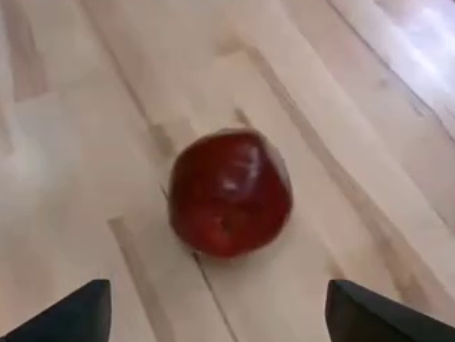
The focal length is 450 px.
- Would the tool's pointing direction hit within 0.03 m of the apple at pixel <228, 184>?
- Yes
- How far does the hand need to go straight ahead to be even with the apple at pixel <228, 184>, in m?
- 0.144 m from the fingertips.
